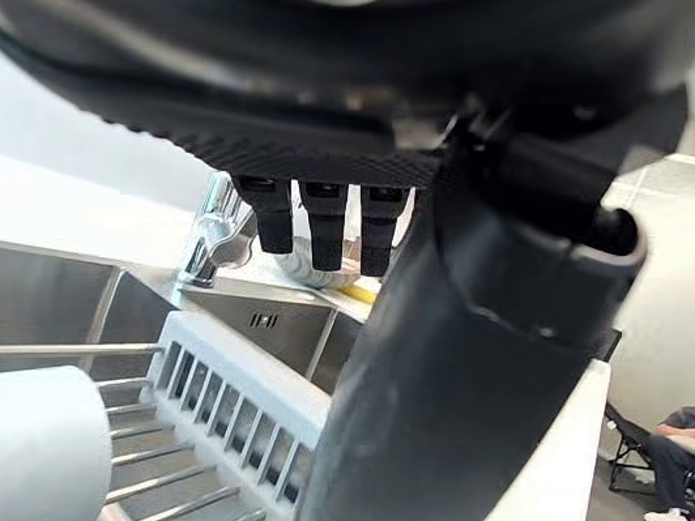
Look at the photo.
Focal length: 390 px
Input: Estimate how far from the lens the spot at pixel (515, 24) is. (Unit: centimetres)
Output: 4.2 centimetres
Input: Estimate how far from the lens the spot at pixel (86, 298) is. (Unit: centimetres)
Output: 45.2 centimetres
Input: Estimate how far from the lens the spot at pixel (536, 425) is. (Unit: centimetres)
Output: 5.9 centimetres
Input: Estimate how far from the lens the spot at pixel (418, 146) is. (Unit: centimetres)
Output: 6.5 centimetres
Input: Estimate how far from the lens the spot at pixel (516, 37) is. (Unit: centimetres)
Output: 4.3 centimetres
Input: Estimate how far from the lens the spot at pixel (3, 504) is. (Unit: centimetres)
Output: 12.8 centimetres
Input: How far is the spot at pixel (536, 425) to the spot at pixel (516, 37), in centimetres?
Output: 5.4 centimetres
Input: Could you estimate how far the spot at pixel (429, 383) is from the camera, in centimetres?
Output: 6.3 centimetres
